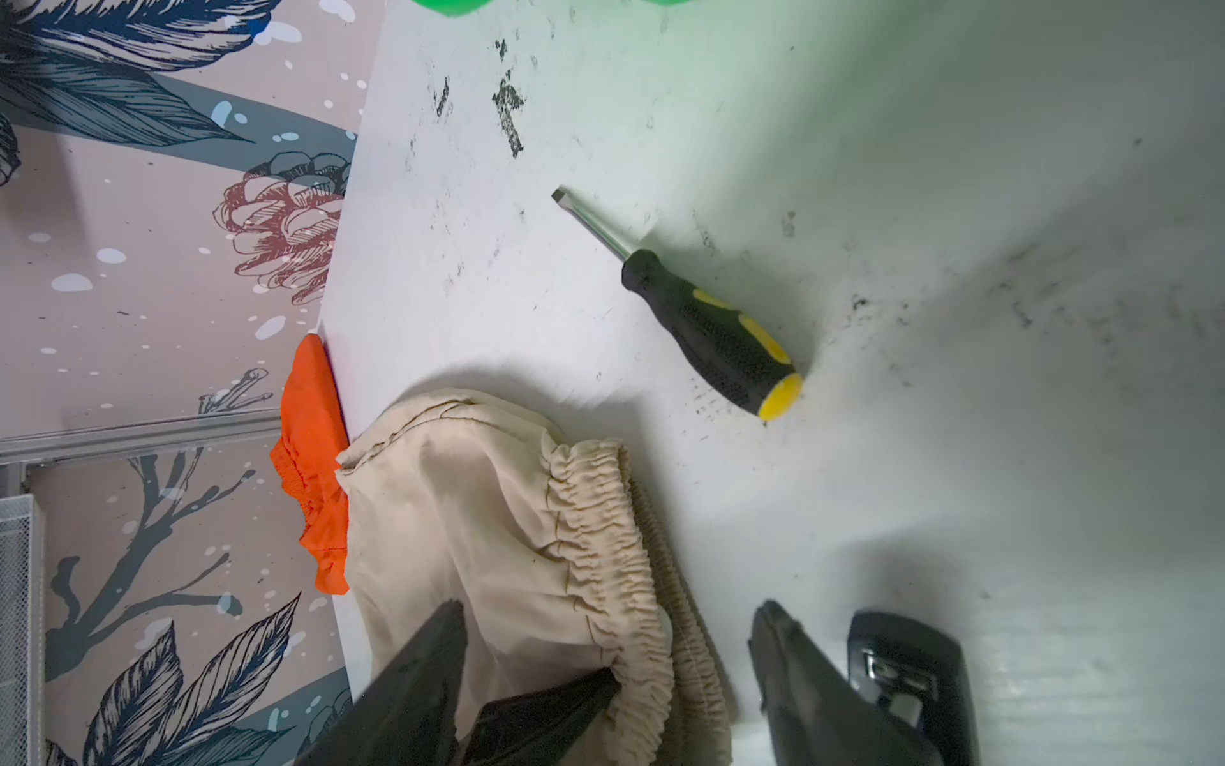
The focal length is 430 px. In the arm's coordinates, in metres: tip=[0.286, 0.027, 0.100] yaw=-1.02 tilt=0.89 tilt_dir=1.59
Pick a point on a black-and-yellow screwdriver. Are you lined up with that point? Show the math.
Black-and-yellow screwdriver: pixel (729, 346)
Going straight down, the gripper lands at: (783, 515)
Gap right in the image ≈ -0.006 m
Gap up in the image ≈ 0.057 m
Image right, in the arm's axes = (cos(yaw), sin(yaw)) = (cos(-1.02), sin(-1.02)) = (0.523, -0.852)
Image up, in the arm's axes = (-sin(yaw), cos(yaw)) = (0.852, 0.523)
Move = gap right × image right + gap up × image up = -0.006 × (0.523, -0.852) + 0.057 × (0.852, 0.523) = (0.045, 0.035) m
Goal = tip + move = (0.286, 0.027) + (0.045, 0.035) = (0.331, 0.062) m
Length of the move = √(0.045² + 0.035²) = 0.057 m
Lined up (within 0.02 m)? 0.057 ≥ 0.02, so no
